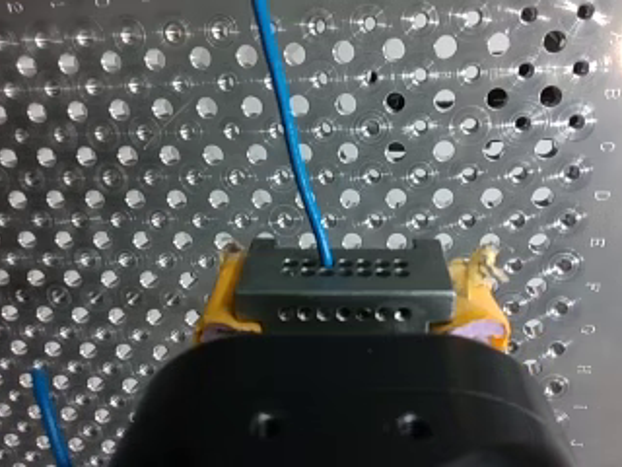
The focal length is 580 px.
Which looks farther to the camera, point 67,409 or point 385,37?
point 67,409

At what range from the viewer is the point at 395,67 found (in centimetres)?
23.3

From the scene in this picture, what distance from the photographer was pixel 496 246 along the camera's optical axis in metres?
0.248

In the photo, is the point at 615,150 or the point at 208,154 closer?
the point at 615,150

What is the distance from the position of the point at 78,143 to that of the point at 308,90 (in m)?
0.109

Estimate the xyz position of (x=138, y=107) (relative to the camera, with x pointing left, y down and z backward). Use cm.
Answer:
(7.5, -5.5, -26.0)

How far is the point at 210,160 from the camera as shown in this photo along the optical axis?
0.262 meters

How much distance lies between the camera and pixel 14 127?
10.86 inches

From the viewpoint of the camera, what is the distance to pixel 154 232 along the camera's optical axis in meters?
0.279

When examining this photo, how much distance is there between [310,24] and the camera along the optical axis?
23.4 cm

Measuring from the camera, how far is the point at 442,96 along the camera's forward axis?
23.3 centimetres

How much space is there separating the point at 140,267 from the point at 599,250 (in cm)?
20.9

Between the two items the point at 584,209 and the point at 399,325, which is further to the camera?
the point at 584,209

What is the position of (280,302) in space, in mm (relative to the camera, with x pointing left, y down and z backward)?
(6, 14, -119)

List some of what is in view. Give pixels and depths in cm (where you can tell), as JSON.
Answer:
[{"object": "black connector", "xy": [339, 283], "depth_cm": 12.1}, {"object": "blue cable", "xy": [292, 137]}]

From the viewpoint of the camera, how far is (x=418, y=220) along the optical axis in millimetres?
253

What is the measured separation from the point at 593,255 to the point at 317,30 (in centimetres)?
14.8

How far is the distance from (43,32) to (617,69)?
0.235 metres
